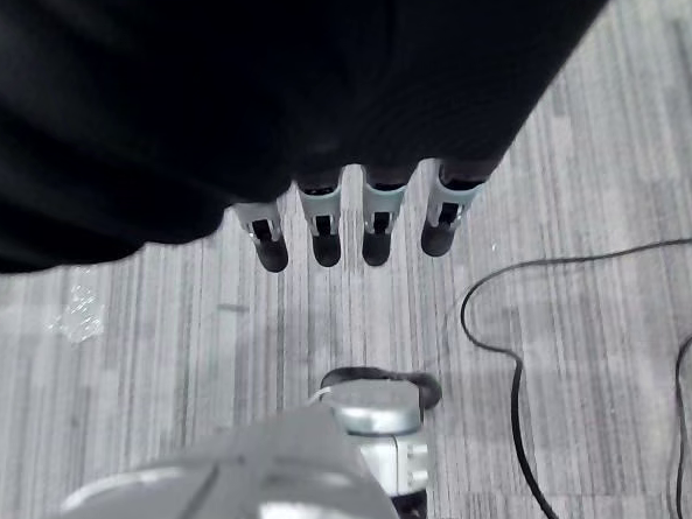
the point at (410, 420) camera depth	31 cm.
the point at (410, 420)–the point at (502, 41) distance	30 cm.
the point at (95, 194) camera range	8 cm.
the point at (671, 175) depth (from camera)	62 cm.
